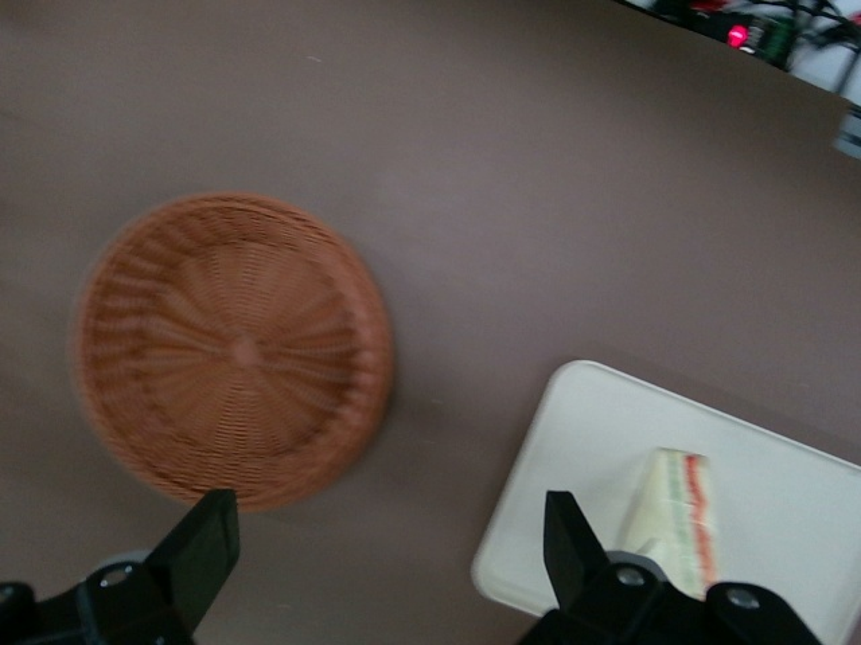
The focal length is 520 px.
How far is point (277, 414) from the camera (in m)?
0.516
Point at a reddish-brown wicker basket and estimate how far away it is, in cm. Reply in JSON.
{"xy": [236, 347], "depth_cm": 51.5}
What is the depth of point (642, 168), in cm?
50.4
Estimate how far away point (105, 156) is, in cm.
51.7
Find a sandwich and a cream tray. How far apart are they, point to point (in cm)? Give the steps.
Sandwich: pixel (676, 522), depth ≈ 47.8 cm
Cream tray: pixel (794, 499), depth ≈ 52.2 cm
Gap across the image ≈ 14.0 cm
Depth gap = 52.2 - 47.8 = 4.4 cm
Straight-line distance = √(gap across the image² + depth gap²) = √(14.0² + 4.4²) = 14.7 cm
